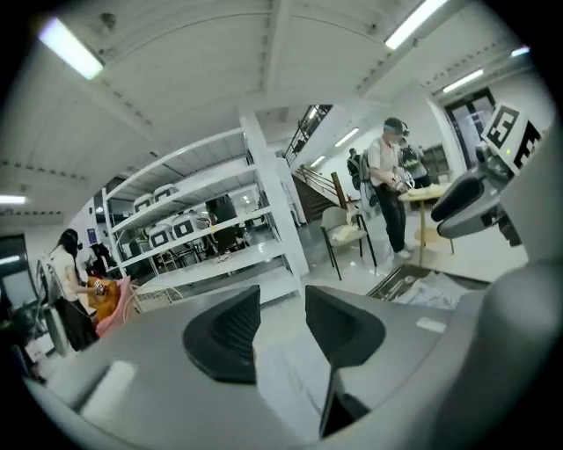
Question: Find the distance between the spot at (280,202) and the camera. (in m)
Answer: 1.72 m

Question: Is the spot at (216,140) further away from the camera than the spot at (338,120)? True or false?
Answer: False

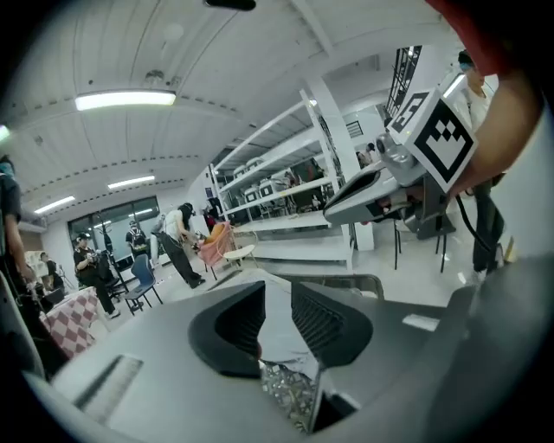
Question: Find the distance between the spot at (239,201) and the camera. (in m)
Answer: 2.26 m

Question: Is the spot at (322,269) further away from the camera than the spot at (337,183)? True or false?
Answer: True

